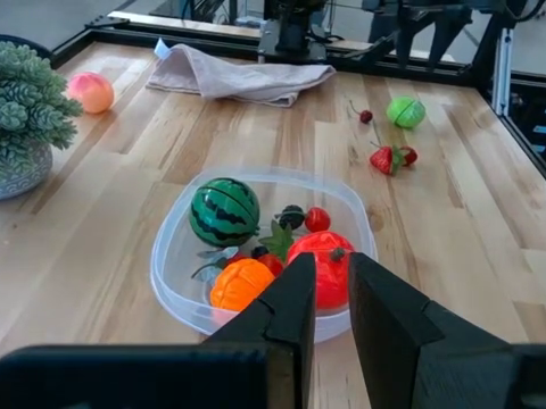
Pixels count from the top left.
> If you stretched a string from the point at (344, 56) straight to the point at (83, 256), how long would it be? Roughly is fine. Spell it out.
Fifty-eight centimetres.
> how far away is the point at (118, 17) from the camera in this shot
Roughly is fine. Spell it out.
Seventy-eight centimetres.
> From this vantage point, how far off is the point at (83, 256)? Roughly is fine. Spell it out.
Thirty-four centimetres.
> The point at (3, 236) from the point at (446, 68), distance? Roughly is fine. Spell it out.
Seventy-six centimetres.
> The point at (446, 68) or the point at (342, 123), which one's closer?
The point at (342, 123).
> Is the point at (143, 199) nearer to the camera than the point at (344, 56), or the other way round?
The point at (143, 199).
